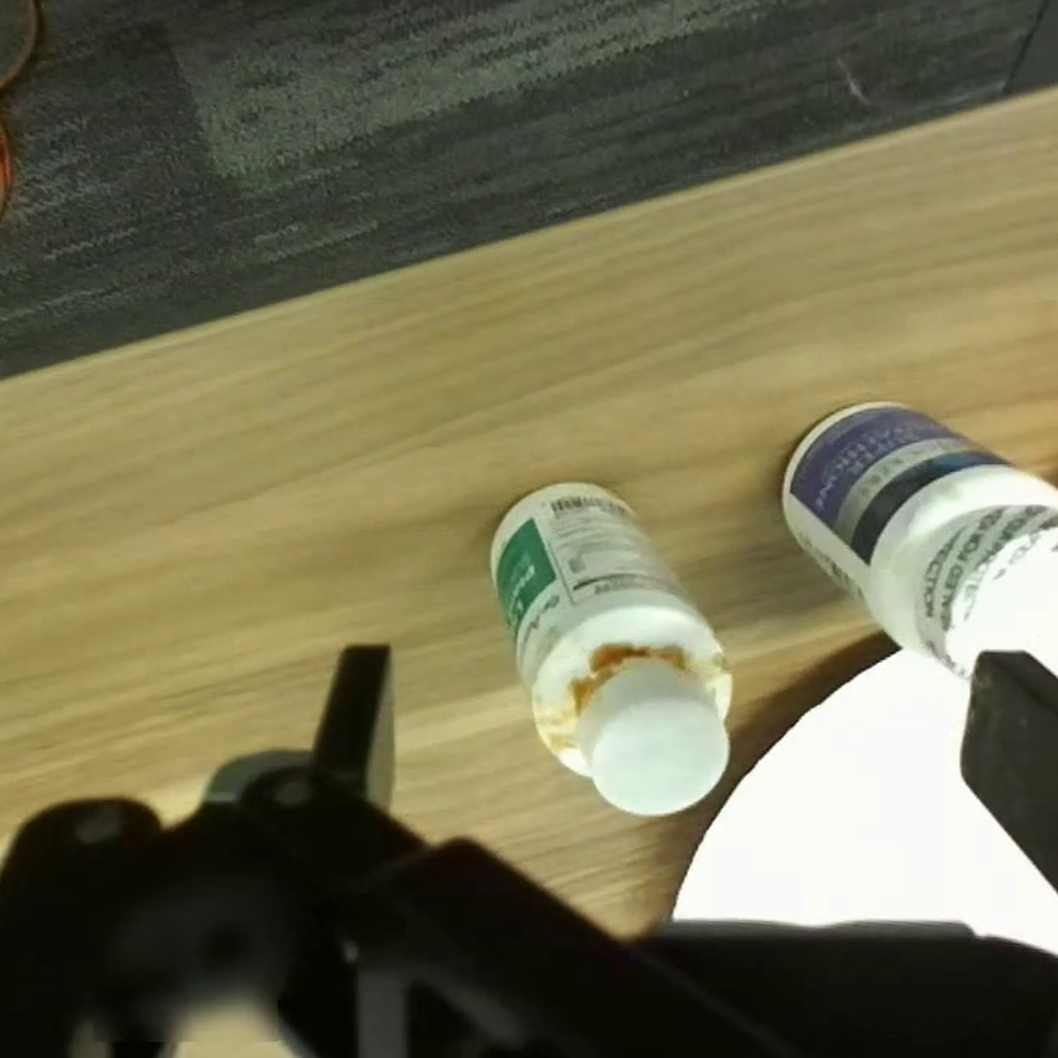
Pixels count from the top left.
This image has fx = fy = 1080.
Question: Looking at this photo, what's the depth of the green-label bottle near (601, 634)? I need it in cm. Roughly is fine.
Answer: about 21 centimetres

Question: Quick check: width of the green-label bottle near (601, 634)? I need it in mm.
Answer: about 39 millimetres

